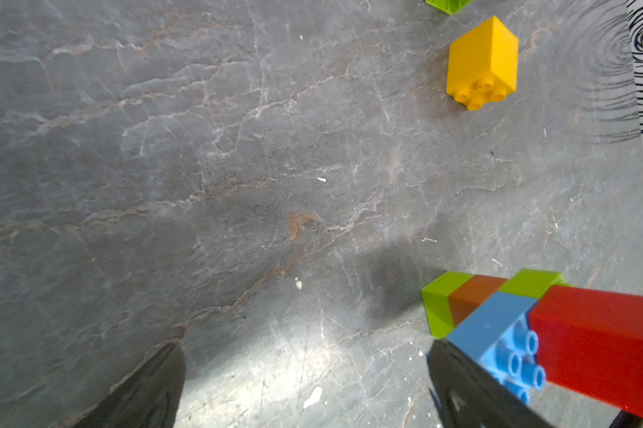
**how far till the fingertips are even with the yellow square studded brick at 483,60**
13.8 cm.

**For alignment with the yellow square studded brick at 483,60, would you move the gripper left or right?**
Right.

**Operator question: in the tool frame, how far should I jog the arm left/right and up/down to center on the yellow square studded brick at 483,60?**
11.9 cm right, then 8.9 cm up.

